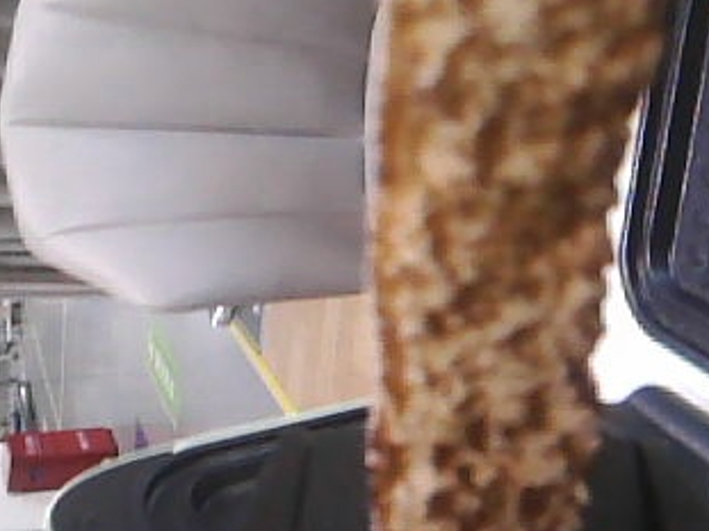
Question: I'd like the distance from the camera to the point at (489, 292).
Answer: About 7.1cm

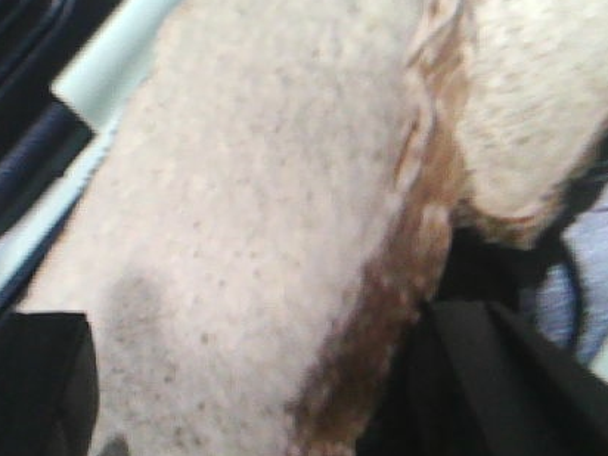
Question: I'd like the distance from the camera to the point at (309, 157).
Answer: About 15.2cm

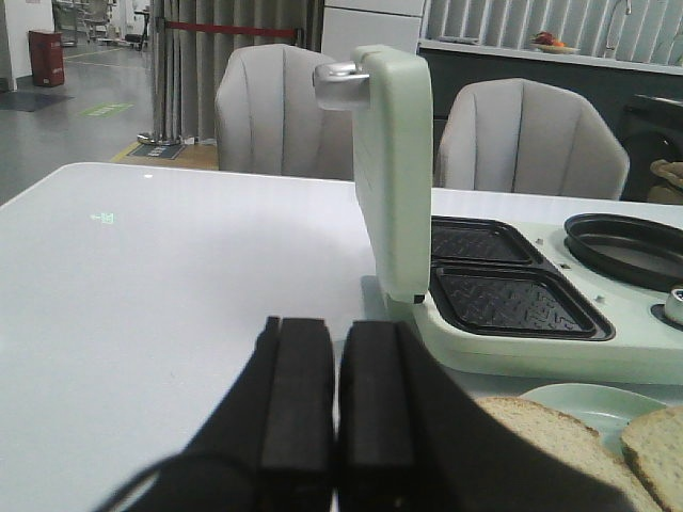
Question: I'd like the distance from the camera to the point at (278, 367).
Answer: About 9.4cm

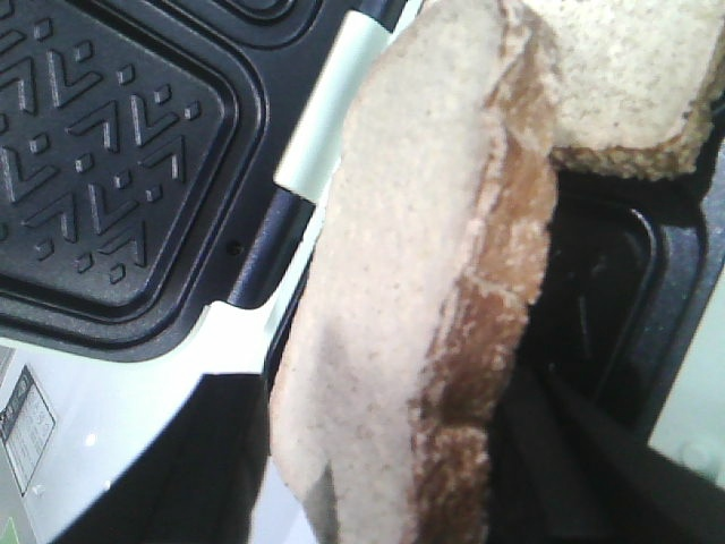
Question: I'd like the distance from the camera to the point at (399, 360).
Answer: About 11.0cm

